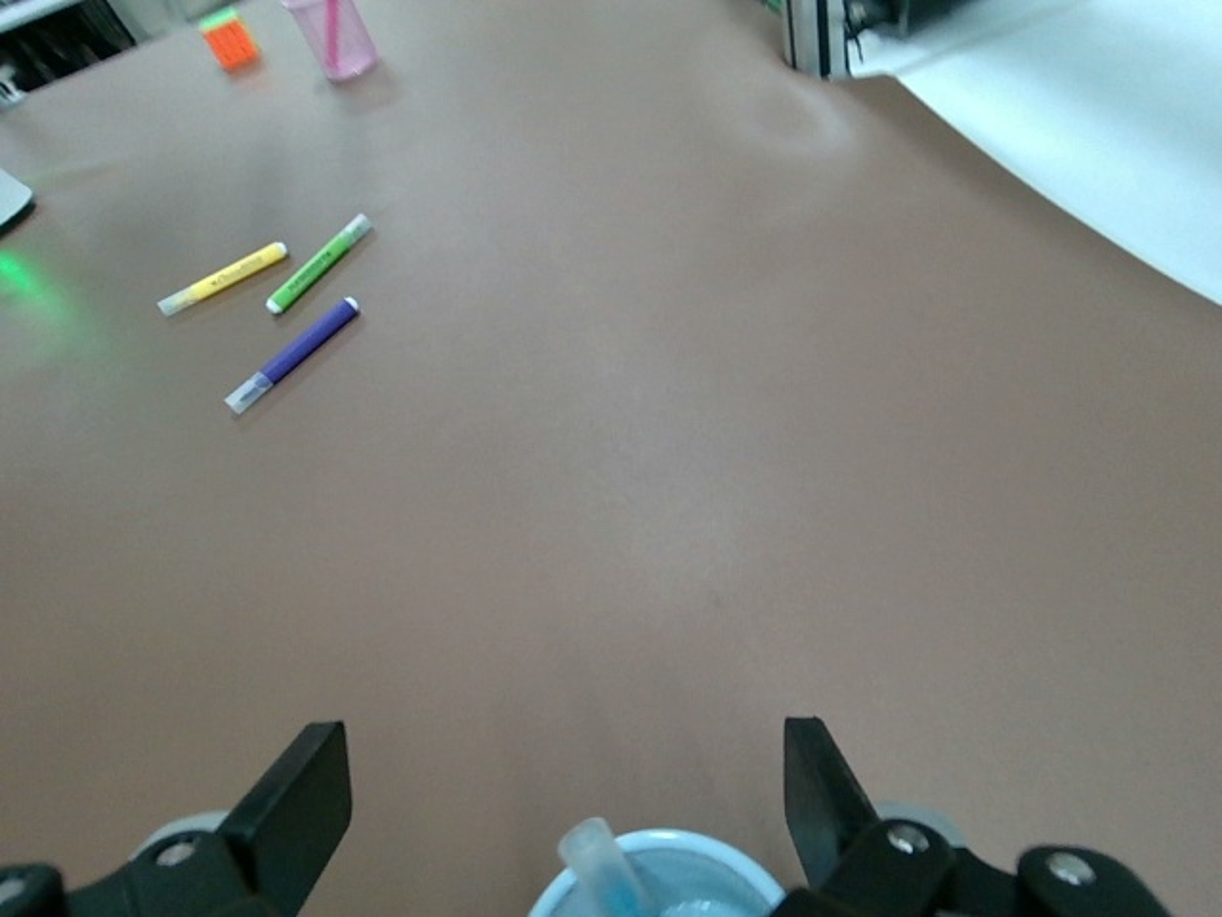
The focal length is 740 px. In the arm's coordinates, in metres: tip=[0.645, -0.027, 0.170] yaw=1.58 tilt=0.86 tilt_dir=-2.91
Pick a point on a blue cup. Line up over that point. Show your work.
Blue cup: pixel (659, 883)
Going straight down, the gripper lands at: (649, 826)
Offset right in the picture ≈ -0.004 m
Offset up in the picture ≈ -0.009 m
Picture right, in the arm's axes = (cos(yaw), sin(yaw)) = (cos(1.58), sin(1.58)) = (-0.009, 1.000)
Picture up, in the arm's axes = (-sin(yaw), cos(yaw)) = (-1.000, -0.009)
Move = offset right × picture right + offset up × picture up = -0.004 × (-0.009, 1.000) + (-0.009) × (-1.000, -0.009) = (0.009, -0.004) m
New position = tip + move = (0.645, -0.027) + (0.009, -0.004) = (0.654, -0.031) m
Distance to move = √(0.009² + (-0.004)²) = 0.010 m
Lined up to begin with (within 0.02 m)? 0.010 < 0.02, so yes
